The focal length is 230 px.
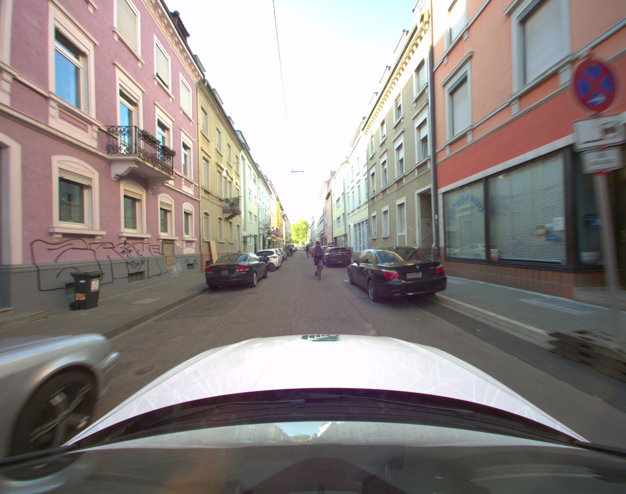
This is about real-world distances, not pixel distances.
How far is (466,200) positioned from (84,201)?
12311 mm

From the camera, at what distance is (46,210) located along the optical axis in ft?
18.1

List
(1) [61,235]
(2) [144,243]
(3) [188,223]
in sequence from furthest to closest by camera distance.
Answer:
(3) [188,223]
(2) [144,243]
(1) [61,235]

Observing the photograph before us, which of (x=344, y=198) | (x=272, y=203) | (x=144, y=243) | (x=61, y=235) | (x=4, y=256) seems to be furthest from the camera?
(x=272, y=203)

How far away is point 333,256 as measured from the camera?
656 inches

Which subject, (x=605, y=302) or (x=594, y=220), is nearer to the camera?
(x=605, y=302)

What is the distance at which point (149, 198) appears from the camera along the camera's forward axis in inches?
371

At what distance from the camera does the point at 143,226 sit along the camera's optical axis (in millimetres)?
9003

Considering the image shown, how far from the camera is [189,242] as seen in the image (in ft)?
41.8

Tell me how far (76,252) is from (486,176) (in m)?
12.1

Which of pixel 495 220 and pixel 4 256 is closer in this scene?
pixel 4 256

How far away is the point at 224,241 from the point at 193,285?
9.36 meters

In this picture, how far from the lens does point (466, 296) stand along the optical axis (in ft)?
20.0

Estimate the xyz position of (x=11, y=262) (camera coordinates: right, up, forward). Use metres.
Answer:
(-6.45, -0.34, 4.93)

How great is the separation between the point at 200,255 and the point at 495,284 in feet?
46.2

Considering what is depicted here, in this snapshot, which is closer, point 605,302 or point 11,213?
point 605,302

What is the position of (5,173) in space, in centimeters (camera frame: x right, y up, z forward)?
(-659, 150, 495)

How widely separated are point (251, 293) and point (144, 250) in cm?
473

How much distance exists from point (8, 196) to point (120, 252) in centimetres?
314

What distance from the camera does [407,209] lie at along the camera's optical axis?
42.2 ft

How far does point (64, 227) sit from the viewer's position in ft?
19.1

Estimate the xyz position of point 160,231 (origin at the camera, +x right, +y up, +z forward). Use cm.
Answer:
(-673, 58, 1000)

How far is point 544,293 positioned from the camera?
5688 mm
